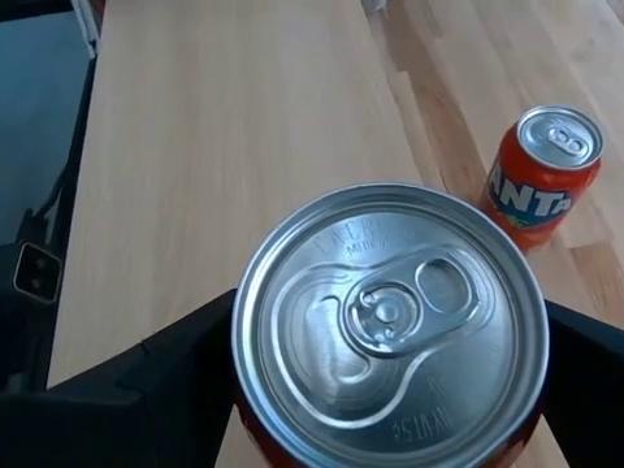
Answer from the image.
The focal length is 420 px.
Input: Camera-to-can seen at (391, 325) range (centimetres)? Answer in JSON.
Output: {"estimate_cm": 7.7}
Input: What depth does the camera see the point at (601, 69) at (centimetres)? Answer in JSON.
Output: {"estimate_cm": 43.9}
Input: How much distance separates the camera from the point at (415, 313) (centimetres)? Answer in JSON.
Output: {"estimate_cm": 7.8}
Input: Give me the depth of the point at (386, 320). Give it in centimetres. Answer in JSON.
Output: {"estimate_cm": 7.7}
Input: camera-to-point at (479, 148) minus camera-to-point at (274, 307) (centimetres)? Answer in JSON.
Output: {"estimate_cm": 33.1}
